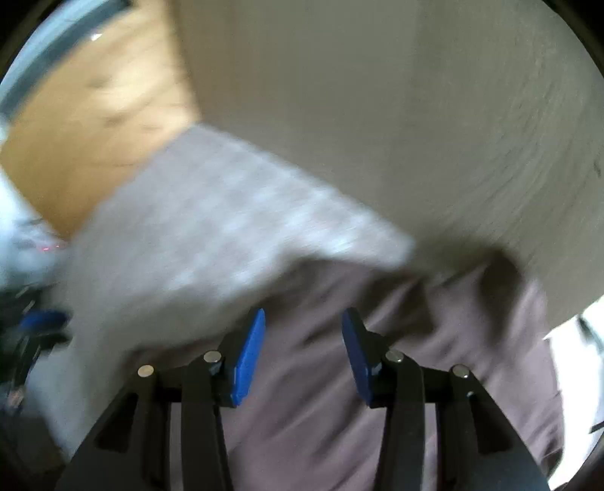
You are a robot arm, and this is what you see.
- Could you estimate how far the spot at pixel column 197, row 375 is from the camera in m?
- 0.063 meters
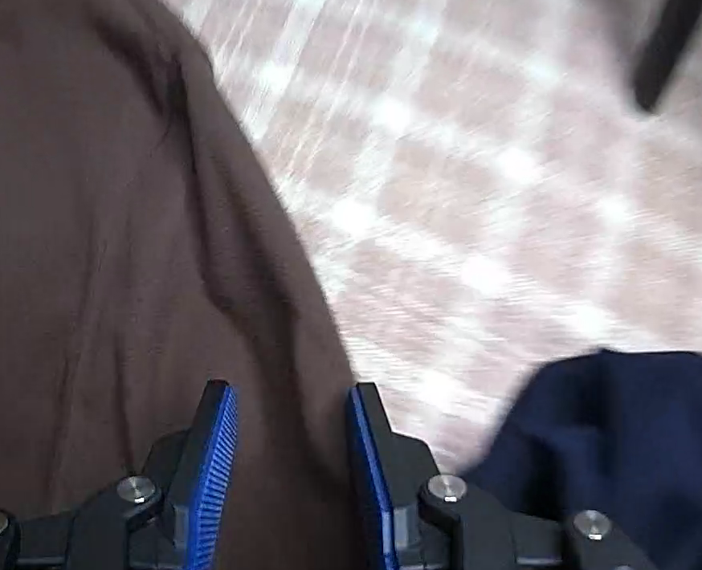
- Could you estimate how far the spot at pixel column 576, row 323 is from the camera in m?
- 0.156 meters
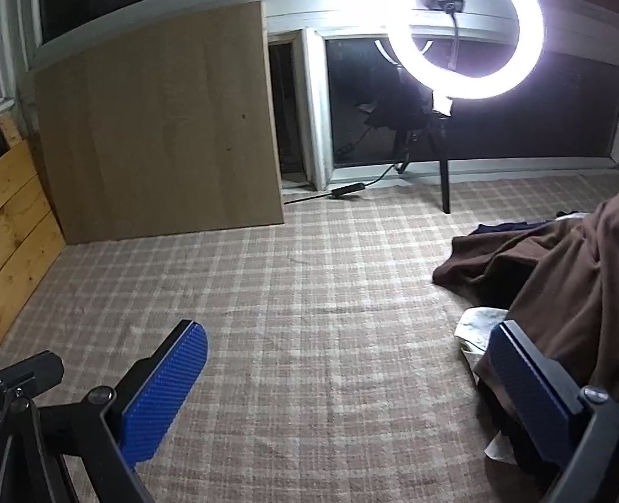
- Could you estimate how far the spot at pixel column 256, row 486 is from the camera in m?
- 0.271 meters
